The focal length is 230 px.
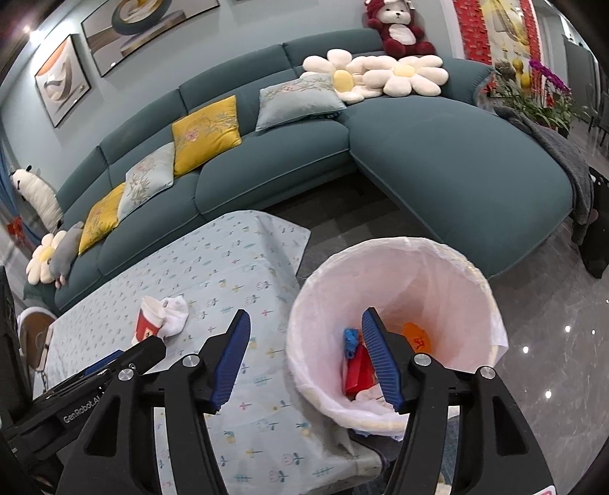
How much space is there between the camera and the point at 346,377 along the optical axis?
1.172 feet

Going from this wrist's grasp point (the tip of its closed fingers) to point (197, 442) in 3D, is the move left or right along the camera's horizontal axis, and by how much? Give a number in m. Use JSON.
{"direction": "left", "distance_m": 0.029}

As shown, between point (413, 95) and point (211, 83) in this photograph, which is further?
point (211, 83)

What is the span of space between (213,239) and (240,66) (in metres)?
1.261

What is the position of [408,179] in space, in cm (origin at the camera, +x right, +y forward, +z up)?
(27.1, 55.9, 20.1)

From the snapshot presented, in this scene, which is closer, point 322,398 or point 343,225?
point 322,398

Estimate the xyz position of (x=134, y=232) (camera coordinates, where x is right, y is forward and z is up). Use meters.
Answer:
(-0.788, 0.870, 0.106)

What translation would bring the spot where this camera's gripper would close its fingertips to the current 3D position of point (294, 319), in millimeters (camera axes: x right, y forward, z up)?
(-15, 138, -37)

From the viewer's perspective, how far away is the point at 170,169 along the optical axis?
1019 millimetres

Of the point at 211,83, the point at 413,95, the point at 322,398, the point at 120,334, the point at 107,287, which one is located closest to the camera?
the point at 322,398

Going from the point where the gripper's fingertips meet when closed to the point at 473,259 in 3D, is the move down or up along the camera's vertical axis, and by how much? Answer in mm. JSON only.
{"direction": "up", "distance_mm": 29}

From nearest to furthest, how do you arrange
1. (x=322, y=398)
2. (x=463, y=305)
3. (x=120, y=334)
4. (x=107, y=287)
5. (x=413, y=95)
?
(x=322, y=398) → (x=463, y=305) → (x=120, y=334) → (x=107, y=287) → (x=413, y=95)

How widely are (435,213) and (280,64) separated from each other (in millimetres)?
1328

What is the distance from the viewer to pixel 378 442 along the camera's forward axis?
0.236 metres

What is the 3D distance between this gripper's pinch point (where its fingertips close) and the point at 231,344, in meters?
0.050

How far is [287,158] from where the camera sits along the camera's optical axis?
2.845ft

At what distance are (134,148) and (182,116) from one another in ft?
1.289

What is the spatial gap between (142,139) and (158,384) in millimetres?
1665

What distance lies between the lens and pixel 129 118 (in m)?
1.022

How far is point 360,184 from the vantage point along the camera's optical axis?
3.913 feet

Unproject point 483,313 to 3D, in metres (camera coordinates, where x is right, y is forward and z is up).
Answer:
(0.209, 0.215, -0.067)

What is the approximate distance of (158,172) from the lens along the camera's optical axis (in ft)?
3.205

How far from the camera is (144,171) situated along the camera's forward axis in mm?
984

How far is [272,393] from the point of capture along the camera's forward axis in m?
0.241

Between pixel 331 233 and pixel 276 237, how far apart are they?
52.2cm

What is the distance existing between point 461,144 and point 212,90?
4.443 feet
